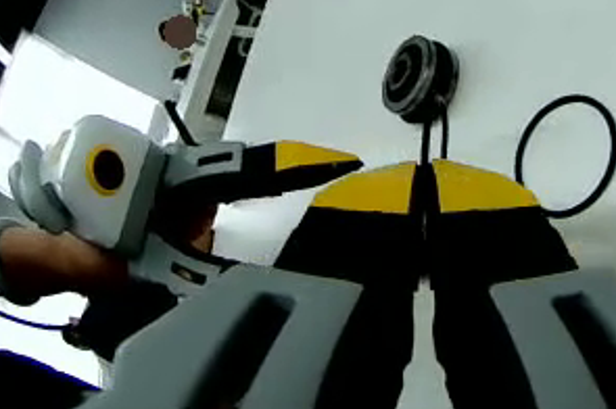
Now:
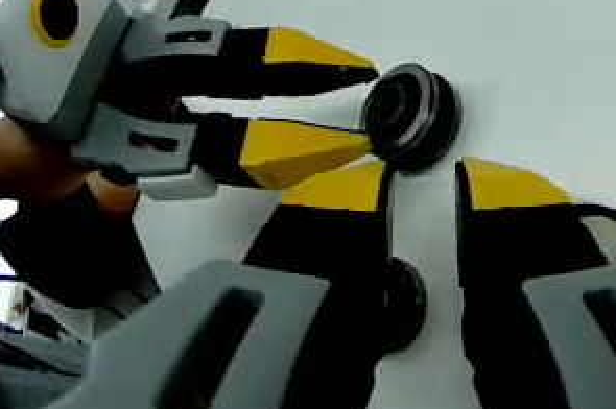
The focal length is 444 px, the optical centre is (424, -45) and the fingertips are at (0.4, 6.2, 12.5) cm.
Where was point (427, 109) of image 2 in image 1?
[427, 67]
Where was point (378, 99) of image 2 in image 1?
[392, 69]
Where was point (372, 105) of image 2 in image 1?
[388, 74]
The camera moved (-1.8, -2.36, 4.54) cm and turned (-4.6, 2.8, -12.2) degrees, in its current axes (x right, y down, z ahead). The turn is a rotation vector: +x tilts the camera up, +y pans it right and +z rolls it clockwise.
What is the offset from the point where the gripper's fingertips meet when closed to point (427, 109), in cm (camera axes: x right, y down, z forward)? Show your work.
In image 1: (427, 67)
Lens distortion: small
With the camera's turn undone = (427, 67) rotated by (4.6, -2.8, 12.2) degrees = (386, 26)
Parallax in y = 26 − 109 = -83 px
Pixels from centre = 26 − (-45) = 71 px
Depth = (focal length × move down − pixels from centre × move ahead) ÷ parallax = (444 × (-2.36) − 71 × 4.54) ÷ (-83) = (-1047.84 − 322.34) ÷ (-83) = -1370.18 ÷ (-83) = 16.5 cm
Right of the camera ≈ 0.1 cm
Down from the camera ≈ 6.0 cm
From the fingertips = (right, down, depth) − fingertips = (0.1, 6.0, 16.5) − (0.4, 6.2, 12.5) = (-0.3, -0.2, 4.0) cm
If I closed now, would that point be between the fingertips? no
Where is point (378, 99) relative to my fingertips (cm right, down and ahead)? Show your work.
In image 1: (392, 69)
Lens distortion: small
With the camera's turn undone = (392, 69) rotated by (4.6, -2.8, 12.2) degrees = (352, 21)
Parallax in y = 21 − 99 = -78 px
Pixels from centre = 21 − (-45) = 66 px
Depth = (focal length × move down − pixels from centre × move ahead) ÷ parallax = (444 × (-2.36) − 66 × 4.54) ÷ (-78) = (-1047.84 − 299.64) ÷ (-78) = -1347.48 ÷ (-78) = 17.3 cm
Right of the camera ≈ -1.8 cm
Down from the camera ≈ 5.9 cm
From the fingertips = (right, down, depth) − fingertips = (-1.8, 5.9, 17.3) − (0.4, 6.2, 12.5) = (-2.2, -0.3, 4.8) cm
If I closed now, would that point be between the fingertips? no
